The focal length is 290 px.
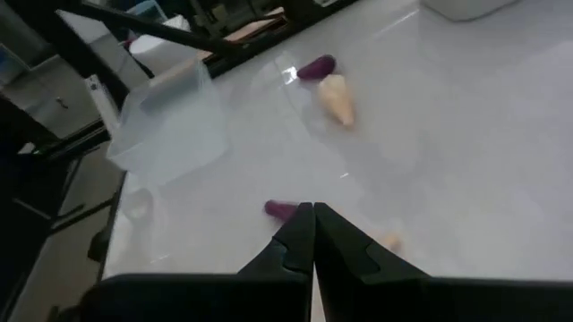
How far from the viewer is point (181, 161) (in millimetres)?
350

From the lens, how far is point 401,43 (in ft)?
1.219

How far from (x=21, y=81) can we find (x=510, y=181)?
489.2 centimetres

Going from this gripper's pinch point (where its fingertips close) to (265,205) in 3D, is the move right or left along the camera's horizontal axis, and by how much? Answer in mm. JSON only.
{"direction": "left", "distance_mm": 30}

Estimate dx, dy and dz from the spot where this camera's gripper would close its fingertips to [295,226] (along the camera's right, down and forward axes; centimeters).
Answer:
(-0.8, 0.0, -2.8)

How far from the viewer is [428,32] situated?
0.363m

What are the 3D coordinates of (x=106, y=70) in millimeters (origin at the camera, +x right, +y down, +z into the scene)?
(-302, -154, 479)

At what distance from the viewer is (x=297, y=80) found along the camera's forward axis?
16.04 inches

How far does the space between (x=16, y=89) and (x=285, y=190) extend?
4.659 m

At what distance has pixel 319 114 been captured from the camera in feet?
1.112

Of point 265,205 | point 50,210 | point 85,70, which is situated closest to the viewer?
point 265,205

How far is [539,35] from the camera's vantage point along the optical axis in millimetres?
287

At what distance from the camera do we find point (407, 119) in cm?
28.2

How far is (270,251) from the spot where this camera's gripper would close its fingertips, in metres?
0.045

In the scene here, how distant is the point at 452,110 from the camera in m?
0.268

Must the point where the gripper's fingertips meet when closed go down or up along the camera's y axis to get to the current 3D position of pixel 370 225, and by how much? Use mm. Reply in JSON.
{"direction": "down", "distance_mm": 31}

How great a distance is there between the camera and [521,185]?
20.0 cm

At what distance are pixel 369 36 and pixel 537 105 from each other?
238 mm

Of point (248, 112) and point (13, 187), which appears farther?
point (13, 187)

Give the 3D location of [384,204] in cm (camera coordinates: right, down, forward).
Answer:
(7.8, 3.4, 23.2)

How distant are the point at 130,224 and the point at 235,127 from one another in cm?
17.5

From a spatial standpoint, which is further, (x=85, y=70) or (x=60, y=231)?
(x=60, y=231)

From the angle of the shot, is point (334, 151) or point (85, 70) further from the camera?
point (85, 70)

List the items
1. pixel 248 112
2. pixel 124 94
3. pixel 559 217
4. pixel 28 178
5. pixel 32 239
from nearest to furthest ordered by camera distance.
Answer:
pixel 559 217 → pixel 248 112 → pixel 124 94 → pixel 28 178 → pixel 32 239

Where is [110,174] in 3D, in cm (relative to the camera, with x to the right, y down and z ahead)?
(-135.8, 9.8, 221.4)

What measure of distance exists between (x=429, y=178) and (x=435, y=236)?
5.1 cm
